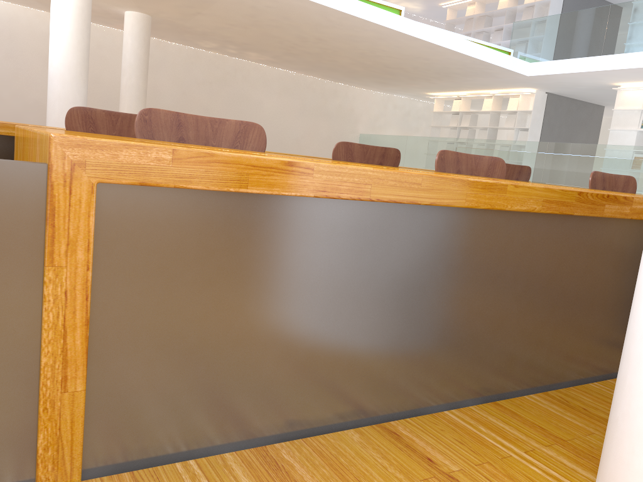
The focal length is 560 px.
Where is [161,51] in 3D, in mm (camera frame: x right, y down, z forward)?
(-3162, -3758, 11017)

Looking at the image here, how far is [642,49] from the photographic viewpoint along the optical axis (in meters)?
7.89

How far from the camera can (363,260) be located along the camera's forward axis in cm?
85

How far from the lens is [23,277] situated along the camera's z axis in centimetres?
61

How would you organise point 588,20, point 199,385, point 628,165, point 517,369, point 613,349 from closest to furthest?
1. point 199,385
2. point 517,369
3. point 613,349
4. point 628,165
5. point 588,20

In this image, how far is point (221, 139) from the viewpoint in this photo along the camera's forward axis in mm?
1633

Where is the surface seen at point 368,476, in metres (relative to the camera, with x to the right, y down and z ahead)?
(0.06, 0.32, 0.75)

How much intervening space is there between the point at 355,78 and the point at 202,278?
485 inches

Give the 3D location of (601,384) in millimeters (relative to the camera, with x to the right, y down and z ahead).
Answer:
(607, 311, 1209)

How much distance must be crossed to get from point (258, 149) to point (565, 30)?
8.89 m

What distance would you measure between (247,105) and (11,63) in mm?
4507

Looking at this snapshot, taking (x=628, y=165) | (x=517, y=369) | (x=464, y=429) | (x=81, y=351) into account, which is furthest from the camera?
(x=628, y=165)

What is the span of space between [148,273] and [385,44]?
356 inches

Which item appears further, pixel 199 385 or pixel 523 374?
pixel 523 374

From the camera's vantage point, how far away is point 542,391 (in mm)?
1144

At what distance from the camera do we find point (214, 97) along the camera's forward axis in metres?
11.7

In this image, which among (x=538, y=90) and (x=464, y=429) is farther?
(x=538, y=90)

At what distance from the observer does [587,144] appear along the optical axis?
28.2 ft

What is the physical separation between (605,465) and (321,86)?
12.9 m

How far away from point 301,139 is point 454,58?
470cm

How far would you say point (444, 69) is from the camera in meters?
10.1

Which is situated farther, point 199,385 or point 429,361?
point 429,361

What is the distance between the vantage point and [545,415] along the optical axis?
1.01m
